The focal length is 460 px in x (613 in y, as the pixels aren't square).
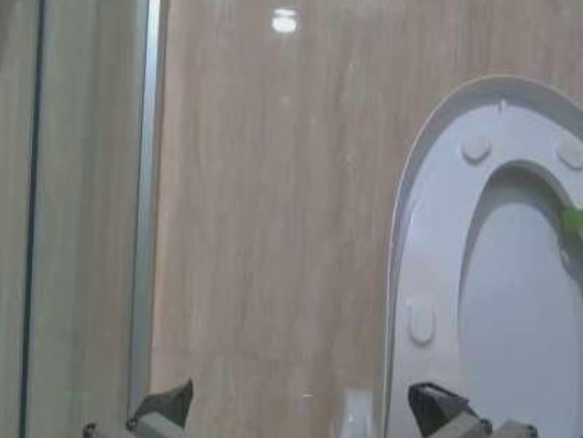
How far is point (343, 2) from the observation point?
92.9 centimetres

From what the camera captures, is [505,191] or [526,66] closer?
[505,191]

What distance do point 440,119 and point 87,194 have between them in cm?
51.8

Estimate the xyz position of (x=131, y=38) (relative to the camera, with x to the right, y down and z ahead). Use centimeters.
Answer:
(-28.6, -24.0, 81.2)

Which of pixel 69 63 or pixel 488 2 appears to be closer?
pixel 69 63

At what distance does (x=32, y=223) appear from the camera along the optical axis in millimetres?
457

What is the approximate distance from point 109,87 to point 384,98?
1.683 ft

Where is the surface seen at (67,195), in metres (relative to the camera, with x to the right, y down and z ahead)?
(-0.288, -0.022, 0.573)

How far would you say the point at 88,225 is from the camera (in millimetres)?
653

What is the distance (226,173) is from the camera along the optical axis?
896 mm

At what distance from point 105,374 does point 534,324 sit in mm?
660

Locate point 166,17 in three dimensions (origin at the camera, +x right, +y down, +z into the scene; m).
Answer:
(-0.250, -0.298, 0.906)

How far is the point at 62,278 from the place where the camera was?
0.565m

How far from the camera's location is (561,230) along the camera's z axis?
2.105 feet

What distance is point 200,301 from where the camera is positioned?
0.870 meters

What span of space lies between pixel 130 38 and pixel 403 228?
1.756ft

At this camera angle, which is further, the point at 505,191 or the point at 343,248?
the point at 343,248

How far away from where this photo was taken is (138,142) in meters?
0.823

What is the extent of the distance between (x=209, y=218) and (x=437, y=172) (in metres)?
0.442

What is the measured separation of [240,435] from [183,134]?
17.86 inches

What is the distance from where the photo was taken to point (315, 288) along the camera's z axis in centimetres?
88.0
